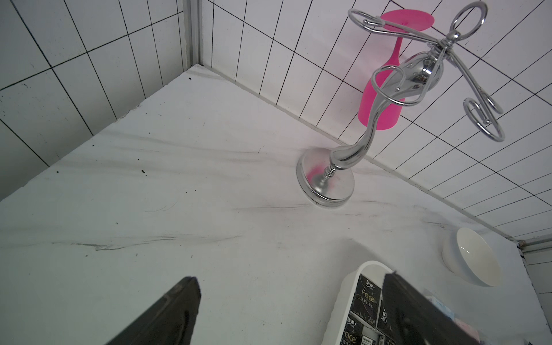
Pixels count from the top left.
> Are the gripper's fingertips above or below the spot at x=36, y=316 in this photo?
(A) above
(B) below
A
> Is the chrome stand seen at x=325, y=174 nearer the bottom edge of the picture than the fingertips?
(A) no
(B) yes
A
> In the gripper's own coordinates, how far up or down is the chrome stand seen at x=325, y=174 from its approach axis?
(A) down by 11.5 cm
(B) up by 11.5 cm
A
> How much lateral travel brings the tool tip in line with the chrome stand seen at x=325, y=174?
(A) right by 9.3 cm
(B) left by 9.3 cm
A
